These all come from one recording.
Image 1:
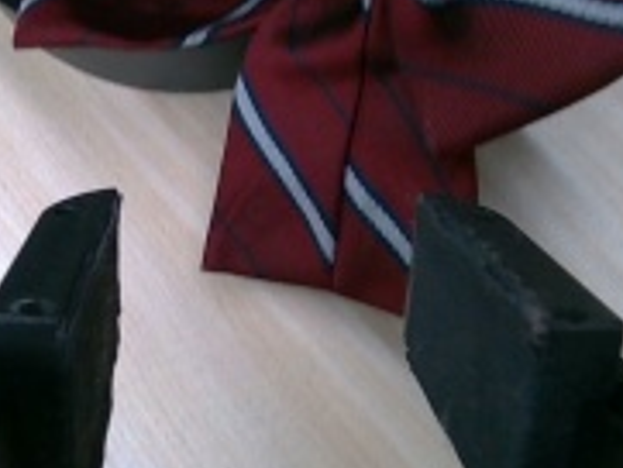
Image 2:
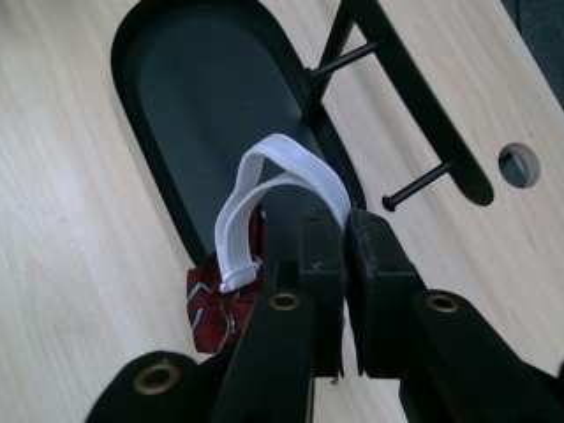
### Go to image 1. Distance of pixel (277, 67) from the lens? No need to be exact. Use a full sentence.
The photo places pixel (277, 67) at a depth of 16 cm.

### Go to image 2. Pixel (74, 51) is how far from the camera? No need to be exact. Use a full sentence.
Measured from the camera, pixel (74, 51) is 35 cm away.

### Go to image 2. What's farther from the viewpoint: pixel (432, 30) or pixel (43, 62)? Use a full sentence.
Of the pair pixel (432, 30) and pixel (43, 62), the one farther out is pixel (432, 30).

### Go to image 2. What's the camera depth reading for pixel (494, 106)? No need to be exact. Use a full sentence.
Along the camera's viewing axis, pixel (494, 106) is 39 cm out.

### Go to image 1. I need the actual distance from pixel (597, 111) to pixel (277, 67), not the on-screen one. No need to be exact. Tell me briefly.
Straight-line distance, pixel (597, 111) to pixel (277, 67): 8 cm.

